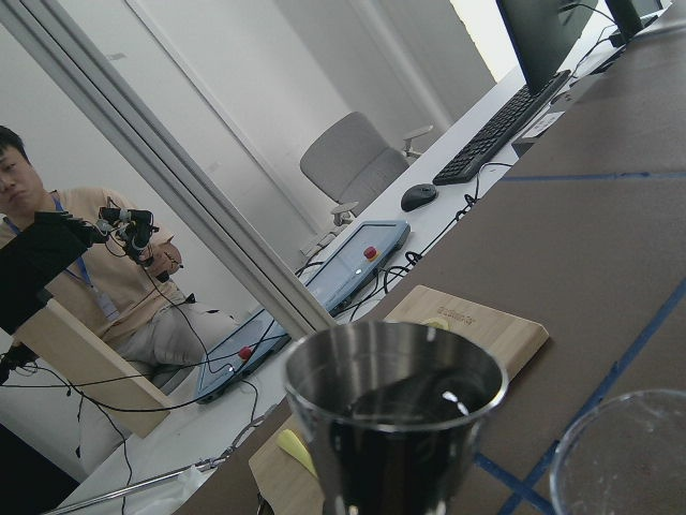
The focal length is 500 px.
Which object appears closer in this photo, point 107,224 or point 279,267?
point 279,267

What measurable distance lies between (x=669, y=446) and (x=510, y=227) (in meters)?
0.564

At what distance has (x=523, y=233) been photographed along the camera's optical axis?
66.6 centimetres

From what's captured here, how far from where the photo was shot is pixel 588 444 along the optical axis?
16.8 centimetres

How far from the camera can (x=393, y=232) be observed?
1154 millimetres

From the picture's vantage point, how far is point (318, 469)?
0.789 ft

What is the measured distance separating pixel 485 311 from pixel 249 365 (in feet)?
2.278

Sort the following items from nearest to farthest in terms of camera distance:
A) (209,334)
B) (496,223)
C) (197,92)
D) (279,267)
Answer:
(279,267)
(496,223)
(209,334)
(197,92)

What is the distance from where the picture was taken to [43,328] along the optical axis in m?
1.141

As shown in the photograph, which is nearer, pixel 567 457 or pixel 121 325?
pixel 567 457

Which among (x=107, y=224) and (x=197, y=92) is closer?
(x=107, y=224)

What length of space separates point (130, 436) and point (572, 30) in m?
1.440

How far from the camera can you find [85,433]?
142.7 cm

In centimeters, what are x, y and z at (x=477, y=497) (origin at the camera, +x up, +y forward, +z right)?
(-19.6, 41.2, 11.1)

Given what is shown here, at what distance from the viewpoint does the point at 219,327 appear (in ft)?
4.908

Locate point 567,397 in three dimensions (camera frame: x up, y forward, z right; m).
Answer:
(-0.118, 0.429, 0.193)

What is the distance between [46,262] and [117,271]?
0.576 metres

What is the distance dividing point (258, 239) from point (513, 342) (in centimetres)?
34.8

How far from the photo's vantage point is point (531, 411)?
44.3 cm

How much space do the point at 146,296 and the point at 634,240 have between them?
1527 mm

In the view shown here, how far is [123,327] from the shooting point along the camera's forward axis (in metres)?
1.654

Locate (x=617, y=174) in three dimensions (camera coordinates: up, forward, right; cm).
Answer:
(10.9, 63.4, 35.0)

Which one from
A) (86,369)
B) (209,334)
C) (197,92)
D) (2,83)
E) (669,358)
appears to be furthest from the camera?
(197,92)
